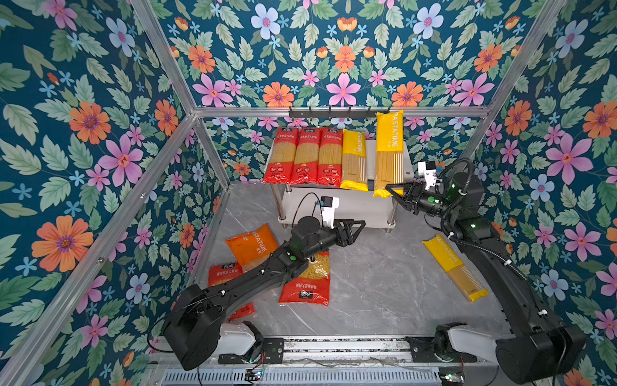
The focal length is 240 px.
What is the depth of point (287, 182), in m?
0.733
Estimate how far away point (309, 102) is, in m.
0.934
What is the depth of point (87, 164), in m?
0.562
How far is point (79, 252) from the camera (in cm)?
54.5
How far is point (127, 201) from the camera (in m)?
0.648
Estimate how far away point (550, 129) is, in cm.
71.4
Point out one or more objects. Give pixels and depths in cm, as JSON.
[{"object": "aluminium base rail", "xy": [319, 349], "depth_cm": 76.8}]
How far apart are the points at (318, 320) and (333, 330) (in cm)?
6.0
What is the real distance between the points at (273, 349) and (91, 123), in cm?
79.5
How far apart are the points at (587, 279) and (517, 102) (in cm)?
59.9
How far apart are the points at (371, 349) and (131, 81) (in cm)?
109.7
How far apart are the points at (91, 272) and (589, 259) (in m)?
1.232
